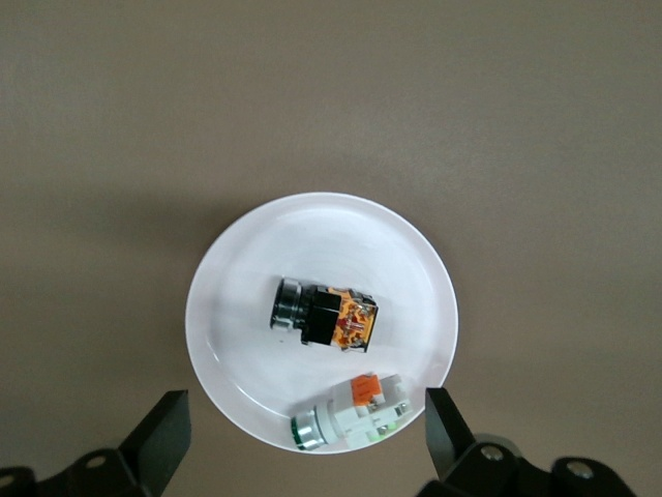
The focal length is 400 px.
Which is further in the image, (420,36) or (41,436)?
(41,436)

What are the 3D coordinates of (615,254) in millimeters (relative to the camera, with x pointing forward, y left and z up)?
(287, -205, -3)

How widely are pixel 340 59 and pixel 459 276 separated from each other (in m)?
0.171

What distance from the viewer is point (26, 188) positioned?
0.272 meters

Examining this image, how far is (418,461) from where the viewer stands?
1.009 ft

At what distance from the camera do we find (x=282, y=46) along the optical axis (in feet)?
0.862

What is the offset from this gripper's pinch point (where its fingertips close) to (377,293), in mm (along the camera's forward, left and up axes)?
(122, -42, 29)

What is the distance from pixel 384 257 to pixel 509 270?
0.303 ft

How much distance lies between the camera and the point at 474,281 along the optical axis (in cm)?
28.8

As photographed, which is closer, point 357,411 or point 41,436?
point 357,411

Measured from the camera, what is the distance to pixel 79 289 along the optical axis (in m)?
0.283

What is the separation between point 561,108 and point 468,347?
180 mm

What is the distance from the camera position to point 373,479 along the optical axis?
0.309m

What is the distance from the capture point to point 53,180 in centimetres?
27.2

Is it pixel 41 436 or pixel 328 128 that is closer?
pixel 328 128

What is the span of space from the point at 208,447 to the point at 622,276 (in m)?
0.333

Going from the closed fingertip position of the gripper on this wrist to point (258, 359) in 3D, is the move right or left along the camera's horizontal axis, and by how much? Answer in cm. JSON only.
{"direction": "left", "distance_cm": 4.4}

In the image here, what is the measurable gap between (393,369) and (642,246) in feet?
0.660

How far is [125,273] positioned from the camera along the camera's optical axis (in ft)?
0.927

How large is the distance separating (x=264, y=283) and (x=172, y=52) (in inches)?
6.52

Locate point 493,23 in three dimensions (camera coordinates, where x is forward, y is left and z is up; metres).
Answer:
(0.263, -0.107, 0.151)

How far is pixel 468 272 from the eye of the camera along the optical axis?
288 mm

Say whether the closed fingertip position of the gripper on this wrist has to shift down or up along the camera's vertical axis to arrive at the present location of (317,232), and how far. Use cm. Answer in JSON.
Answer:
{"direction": "up", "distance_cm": 7.2}

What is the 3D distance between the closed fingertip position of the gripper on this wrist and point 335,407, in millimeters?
119

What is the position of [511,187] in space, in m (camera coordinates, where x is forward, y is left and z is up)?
(0.279, -0.125, 0.044)
